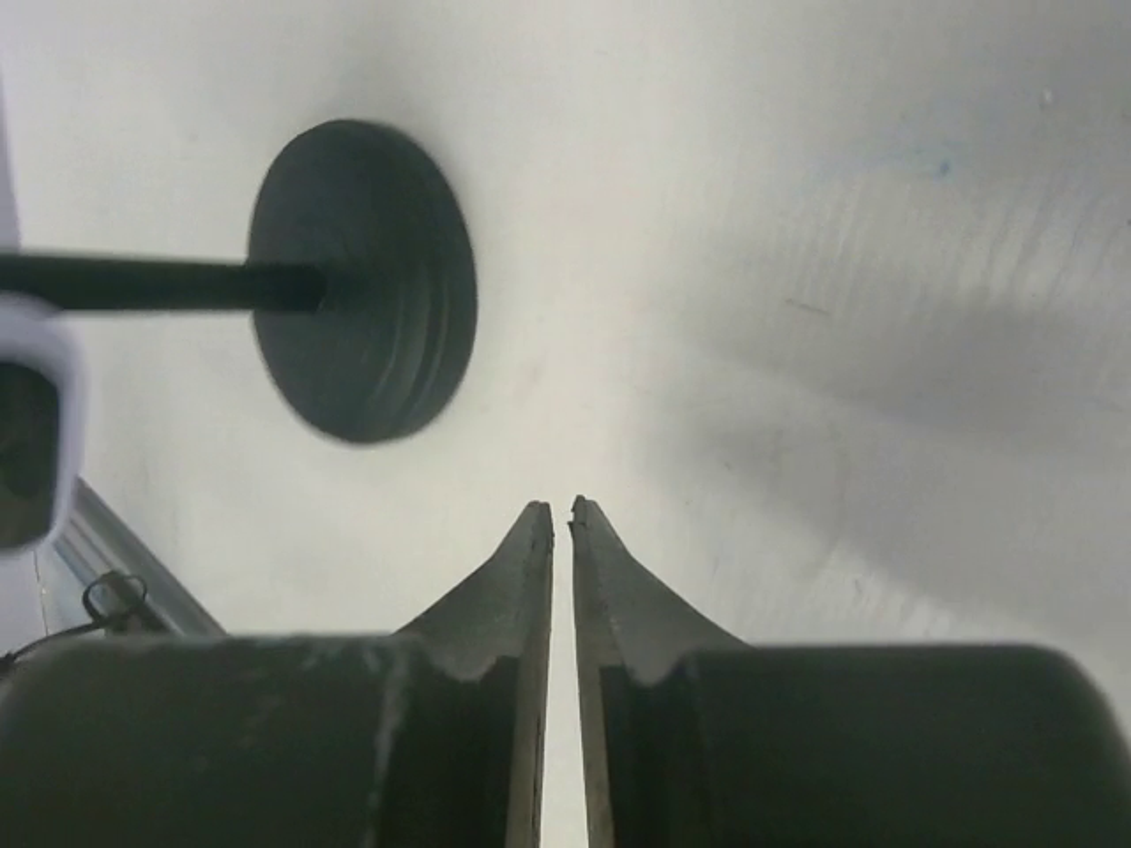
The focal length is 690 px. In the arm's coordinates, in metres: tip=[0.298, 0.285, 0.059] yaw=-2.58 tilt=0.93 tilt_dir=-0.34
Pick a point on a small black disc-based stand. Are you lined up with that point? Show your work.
Small black disc-based stand: at (356, 283)
Where the gripper would land, going straight down: (675, 471)
Offset right in the picture ≈ -0.120 m
Offset up in the picture ≈ 0.051 m
Picture right, in the arm's axes = (cos(yaw), sin(yaw)) = (cos(-2.58), sin(-2.58)) = (-0.846, -0.533)
Picture up, in the arm's axes = (-sin(yaw), cos(yaw)) = (0.533, -0.846)
Move = offset right × picture right + offset up × picture up = -0.120 × (-0.846, -0.533) + 0.051 × (0.533, -0.846) = (0.129, 0.021) m
New position = tip + move = (0.298, 0.285) + (0.129, 0.021) = (0.427, 0.306) m
Distance to move = √(0.129² + 0.021²) = 0.131 m
Lined up (within 0.02 m)? 0.131 ≥ 0.02, so no
